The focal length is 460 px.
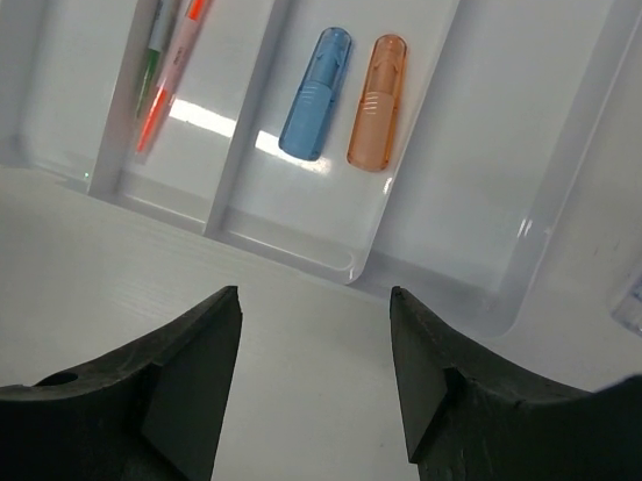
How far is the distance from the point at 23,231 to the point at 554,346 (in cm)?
39.0

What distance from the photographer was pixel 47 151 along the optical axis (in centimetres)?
32.3

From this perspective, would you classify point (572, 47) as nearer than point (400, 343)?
No

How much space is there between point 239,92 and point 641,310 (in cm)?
29.8

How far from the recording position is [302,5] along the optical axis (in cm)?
29.3

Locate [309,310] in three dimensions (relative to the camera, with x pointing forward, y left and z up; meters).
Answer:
(0.326, 0.008, -0.050)

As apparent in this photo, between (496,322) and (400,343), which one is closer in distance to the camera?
(400,343)

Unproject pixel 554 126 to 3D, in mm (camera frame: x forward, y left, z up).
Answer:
(292, -152, 75)

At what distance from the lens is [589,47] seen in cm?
28.3

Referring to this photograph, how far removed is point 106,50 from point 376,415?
0.318 meters

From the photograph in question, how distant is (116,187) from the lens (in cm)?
32.0

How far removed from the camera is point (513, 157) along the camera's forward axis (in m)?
0.297

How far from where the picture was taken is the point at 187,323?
10.9cm

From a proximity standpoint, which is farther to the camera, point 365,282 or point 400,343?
point 365,282

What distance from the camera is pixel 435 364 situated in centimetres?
8.5

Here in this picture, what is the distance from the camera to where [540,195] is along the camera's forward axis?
0.983 ft

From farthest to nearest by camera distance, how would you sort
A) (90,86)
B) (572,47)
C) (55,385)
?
(90,86)
(572,47)
(55,385)

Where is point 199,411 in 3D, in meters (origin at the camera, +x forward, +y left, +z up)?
(0.105, 0.028, -0.040)

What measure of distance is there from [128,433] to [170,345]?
25 mm

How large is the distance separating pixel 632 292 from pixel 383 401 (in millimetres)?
186

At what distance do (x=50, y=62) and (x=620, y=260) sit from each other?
16.21 inches

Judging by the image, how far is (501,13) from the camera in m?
0.285

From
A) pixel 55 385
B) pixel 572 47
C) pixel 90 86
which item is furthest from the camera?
pixel 90 86
